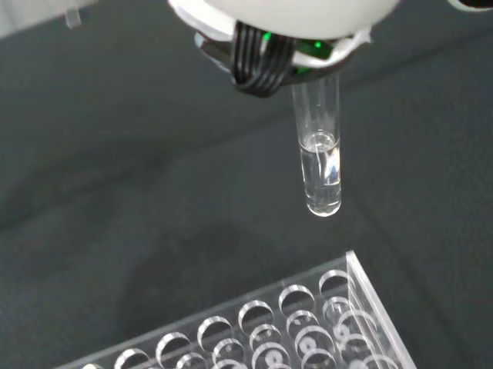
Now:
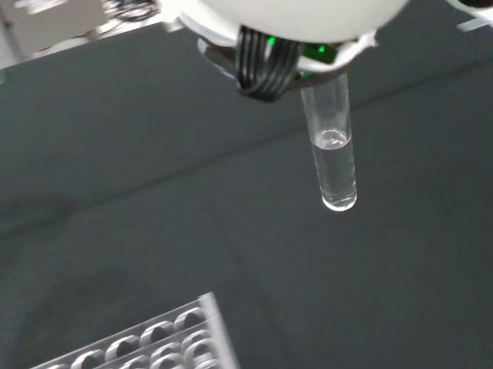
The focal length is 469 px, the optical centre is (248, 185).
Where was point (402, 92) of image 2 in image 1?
out of view
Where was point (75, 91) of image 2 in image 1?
[164, 28]
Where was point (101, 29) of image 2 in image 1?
out of view
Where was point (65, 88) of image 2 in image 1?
[154, 25]
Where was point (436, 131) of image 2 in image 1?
out of view
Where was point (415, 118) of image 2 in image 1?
out of view
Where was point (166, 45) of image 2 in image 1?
out of view
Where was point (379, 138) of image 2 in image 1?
out of view
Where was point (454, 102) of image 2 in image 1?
out of view
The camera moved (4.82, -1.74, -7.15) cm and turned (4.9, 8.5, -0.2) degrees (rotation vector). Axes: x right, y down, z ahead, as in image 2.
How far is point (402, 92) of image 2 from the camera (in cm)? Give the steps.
Match in image 1: out of view, so can't triangulate
Estimated depth ≈ 60.8 cm
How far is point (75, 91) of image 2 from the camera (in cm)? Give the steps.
Match in image 1: (164, 28)
Lens distortion: small
Corrected for the turn = (164, 28) rotated by (-4.9, -8.5, 0.2) degrees = (93, 66)
Parallax in y = 66 − 91 = -25 px
Pixels from centre = 66 − 185 = -119 px
Depth = (focal length × move down − pixels from centre × move ahead) ÷ parallax = (469 × (-1.74) − (-119) × (-7.15)) ÷ (-25) = (-816.06 − 850.85) ÷ (-25) = -1666.91 ÷ (-25) = 66.7 cm
